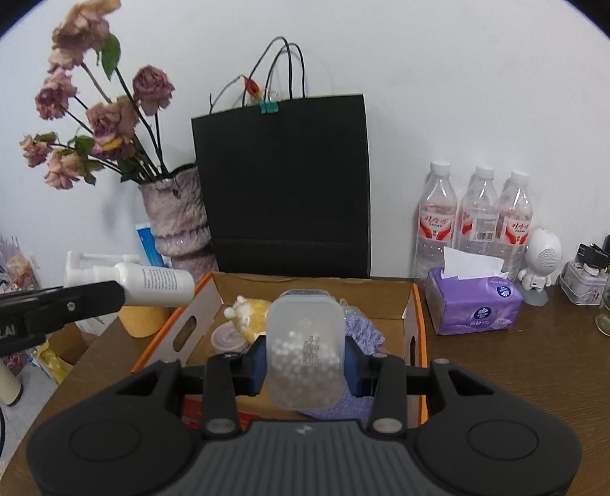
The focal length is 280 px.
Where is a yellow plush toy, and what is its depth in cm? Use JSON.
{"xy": [248, 312], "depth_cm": 32.5}
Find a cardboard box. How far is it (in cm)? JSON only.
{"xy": [390, 302], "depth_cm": 40.9}
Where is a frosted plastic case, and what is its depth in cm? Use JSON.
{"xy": [305, 321], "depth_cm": 13.0}
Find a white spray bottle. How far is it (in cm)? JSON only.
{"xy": [149, 286], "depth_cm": 16.3}
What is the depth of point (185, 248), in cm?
48.1
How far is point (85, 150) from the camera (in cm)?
36.4
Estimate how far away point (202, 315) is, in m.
0.433
